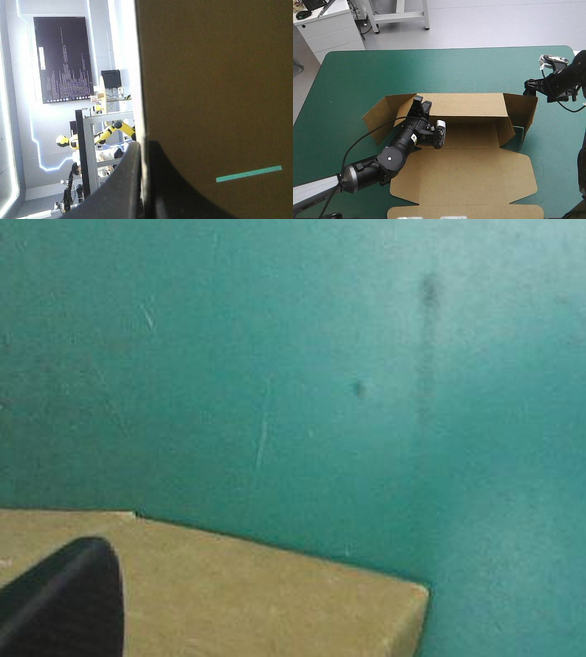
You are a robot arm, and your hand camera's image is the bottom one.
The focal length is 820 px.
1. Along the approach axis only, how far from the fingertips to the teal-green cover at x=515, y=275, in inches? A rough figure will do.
5 in from the fingertips.
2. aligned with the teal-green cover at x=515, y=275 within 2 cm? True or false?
false
